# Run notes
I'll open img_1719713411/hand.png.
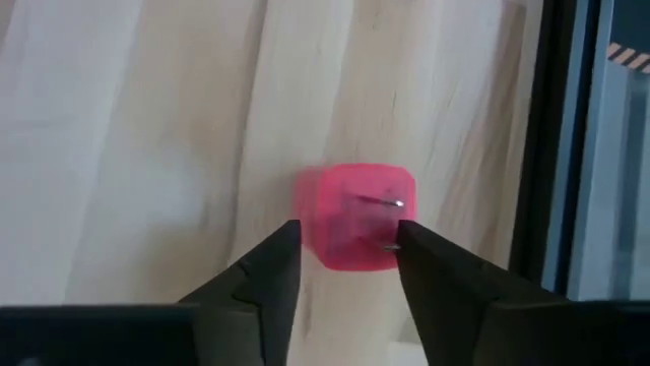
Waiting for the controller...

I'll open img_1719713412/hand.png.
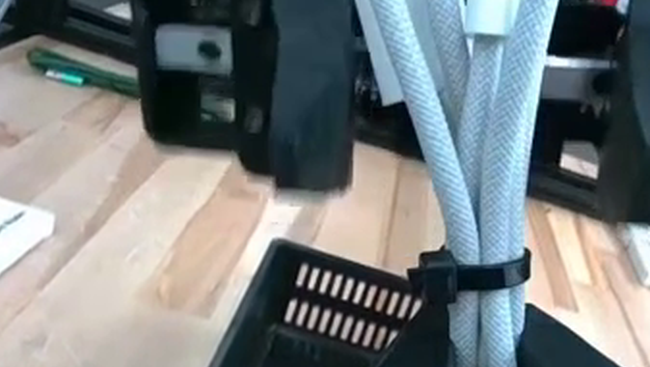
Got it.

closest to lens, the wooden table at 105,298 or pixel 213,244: The wooden table at 105,298.
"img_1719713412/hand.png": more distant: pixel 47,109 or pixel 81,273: Pixel 47,109.
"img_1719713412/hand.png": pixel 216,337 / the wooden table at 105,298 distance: 0.065 m.
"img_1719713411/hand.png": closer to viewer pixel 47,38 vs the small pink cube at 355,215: The small pink cube at 355,215.
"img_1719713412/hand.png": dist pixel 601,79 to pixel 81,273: 0.320 m.
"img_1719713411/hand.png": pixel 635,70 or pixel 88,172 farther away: Pixel 635,70.
